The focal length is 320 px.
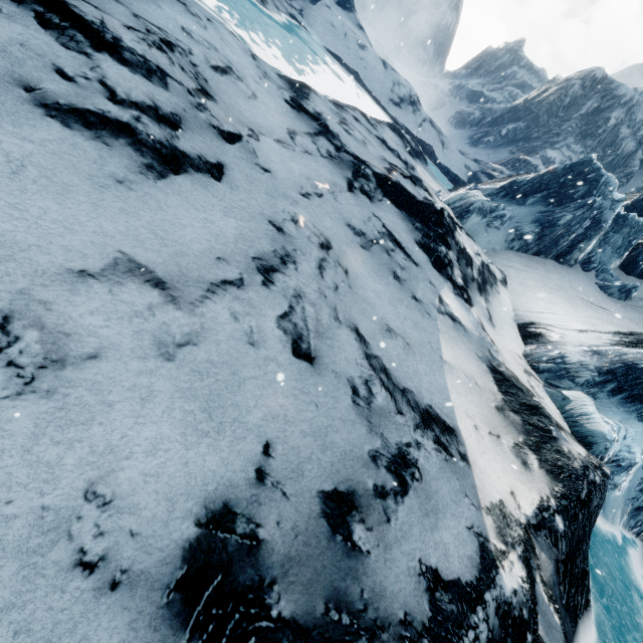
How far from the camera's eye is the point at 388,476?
4.14 metres

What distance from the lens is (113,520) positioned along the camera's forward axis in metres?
2.55

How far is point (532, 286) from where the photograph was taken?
17531mm

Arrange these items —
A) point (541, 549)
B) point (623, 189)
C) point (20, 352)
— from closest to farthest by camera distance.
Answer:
point (20, 352) → point (541, 549) → point (623, 189)

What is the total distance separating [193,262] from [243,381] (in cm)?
192

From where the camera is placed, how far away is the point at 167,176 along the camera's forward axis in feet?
17.3

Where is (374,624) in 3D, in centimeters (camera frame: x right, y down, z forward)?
(48, 275, 292)

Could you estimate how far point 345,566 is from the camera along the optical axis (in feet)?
10.3

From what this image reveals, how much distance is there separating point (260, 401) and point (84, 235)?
9.36 ft

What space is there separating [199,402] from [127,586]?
5.04ft

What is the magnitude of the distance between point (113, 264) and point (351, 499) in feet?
12.7

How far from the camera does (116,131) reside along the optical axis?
4.89 metres

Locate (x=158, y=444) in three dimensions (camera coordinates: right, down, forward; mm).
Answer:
(-1528, 1152, 3010)

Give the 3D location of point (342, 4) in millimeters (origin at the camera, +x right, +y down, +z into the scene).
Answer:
(2340, -36018, 36531)

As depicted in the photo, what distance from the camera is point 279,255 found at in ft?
19.4

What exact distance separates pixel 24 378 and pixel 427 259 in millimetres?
10285

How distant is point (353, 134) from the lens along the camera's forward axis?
1281 centimetres

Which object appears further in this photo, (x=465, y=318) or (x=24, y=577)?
(x=465, y=318)

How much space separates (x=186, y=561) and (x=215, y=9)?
2053 centimetres

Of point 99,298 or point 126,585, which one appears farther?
point 99,298

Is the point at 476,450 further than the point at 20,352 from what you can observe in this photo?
Yes

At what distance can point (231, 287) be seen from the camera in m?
4.67

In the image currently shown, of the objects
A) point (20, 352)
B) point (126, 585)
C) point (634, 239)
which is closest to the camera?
point (126, 585)
